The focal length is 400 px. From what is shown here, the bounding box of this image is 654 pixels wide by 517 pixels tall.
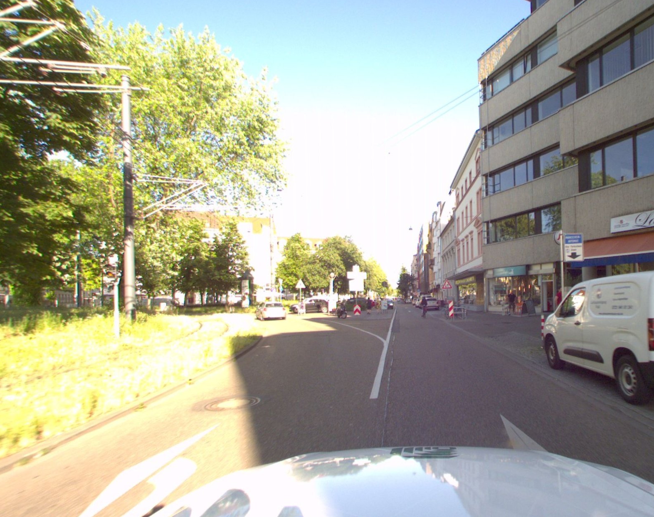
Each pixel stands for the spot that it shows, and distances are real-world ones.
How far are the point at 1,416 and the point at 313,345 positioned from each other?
9334mm

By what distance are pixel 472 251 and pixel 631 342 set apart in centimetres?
3633

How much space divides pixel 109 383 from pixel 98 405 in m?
0.57

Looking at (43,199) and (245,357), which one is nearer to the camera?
(245,357)

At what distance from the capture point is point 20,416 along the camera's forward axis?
5.76m

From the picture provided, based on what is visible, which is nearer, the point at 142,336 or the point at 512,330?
the point at 512,330

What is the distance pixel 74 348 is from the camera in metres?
12.8

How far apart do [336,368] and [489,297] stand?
26.5 meters

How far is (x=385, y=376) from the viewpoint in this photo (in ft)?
24.5

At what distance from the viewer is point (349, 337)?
1539 cm

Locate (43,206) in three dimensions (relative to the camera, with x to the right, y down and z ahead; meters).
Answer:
(-9.54, -1.69, 16.97)

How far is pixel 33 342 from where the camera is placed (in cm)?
1279

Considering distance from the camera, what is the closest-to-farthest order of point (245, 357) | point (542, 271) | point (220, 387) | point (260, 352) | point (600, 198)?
point (220, 387) < point (245, 357) < point (260, 352) < point (600, 198) < point (542, 271)

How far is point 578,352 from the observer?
6094 mm

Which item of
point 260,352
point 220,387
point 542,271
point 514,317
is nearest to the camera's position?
point 220,387

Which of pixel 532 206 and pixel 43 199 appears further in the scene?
pixel 532 206

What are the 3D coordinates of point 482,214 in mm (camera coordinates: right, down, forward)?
(13052, -3672, 32086)

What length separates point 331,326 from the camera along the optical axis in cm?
2199

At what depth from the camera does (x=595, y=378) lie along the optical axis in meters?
6.02

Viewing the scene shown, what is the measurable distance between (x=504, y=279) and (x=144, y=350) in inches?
1050

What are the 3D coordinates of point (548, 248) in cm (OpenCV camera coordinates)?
(1502, -82, 2503)

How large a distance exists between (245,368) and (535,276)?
28590 mm

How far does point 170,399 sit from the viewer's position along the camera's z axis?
689cm
